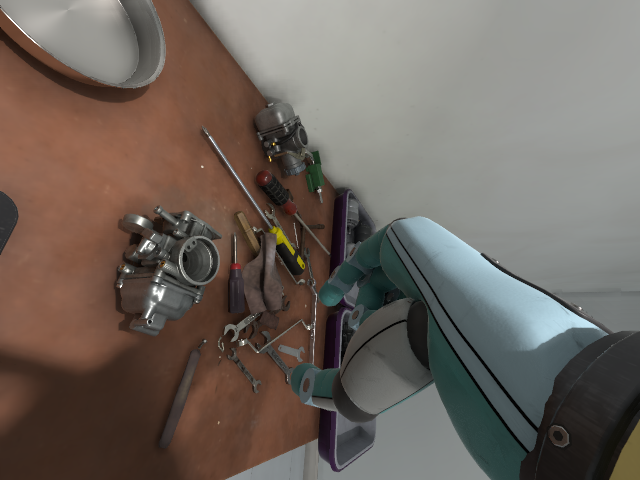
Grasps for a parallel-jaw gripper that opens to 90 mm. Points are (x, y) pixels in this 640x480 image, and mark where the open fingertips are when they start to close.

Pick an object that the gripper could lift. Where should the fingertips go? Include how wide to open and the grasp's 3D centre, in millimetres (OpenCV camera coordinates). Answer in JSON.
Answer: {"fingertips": [[217, 277], [243, 277]], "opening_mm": 54, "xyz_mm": [-129, 55, 421]}

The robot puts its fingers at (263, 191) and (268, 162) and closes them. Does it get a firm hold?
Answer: No

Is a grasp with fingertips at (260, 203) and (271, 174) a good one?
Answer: Yes

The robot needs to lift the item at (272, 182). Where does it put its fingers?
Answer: [[257, 197], [263, 167]]

